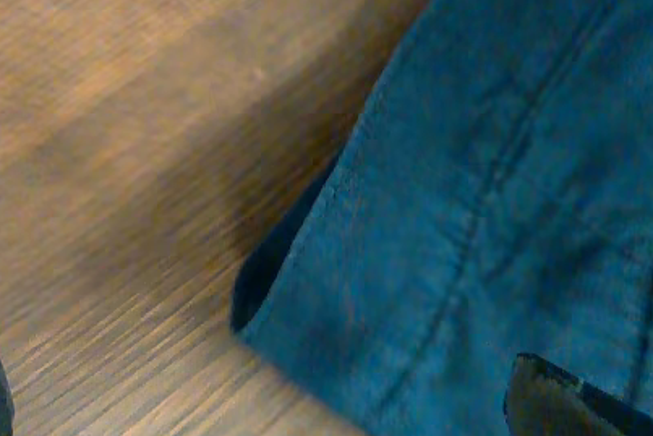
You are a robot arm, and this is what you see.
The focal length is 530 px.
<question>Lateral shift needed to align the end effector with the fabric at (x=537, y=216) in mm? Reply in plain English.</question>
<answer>That's 84mm to the right.</answer>
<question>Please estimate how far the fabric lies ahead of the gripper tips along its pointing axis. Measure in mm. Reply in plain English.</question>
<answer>69mm along the approach axis.</answer>
